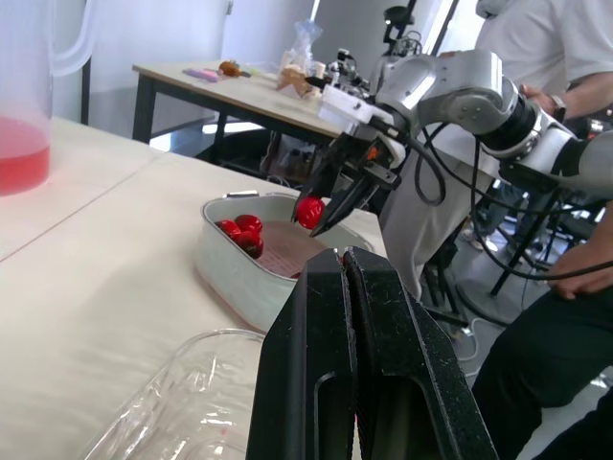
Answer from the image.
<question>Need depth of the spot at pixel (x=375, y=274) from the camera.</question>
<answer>I'd say 7.4 cm.</answer>
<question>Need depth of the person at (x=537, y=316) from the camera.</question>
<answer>I'd say 79.1 cm.</answer>
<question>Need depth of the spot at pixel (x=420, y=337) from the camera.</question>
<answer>I'd say 6.2 cm.</answer>
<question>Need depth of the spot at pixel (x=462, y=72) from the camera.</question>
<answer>I'd say 33.0 cm.</answer>
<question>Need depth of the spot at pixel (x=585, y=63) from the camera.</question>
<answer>I'd say 86.6 cm.</answer>
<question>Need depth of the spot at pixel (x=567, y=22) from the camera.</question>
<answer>I'd say 87.5 cm.</answer>
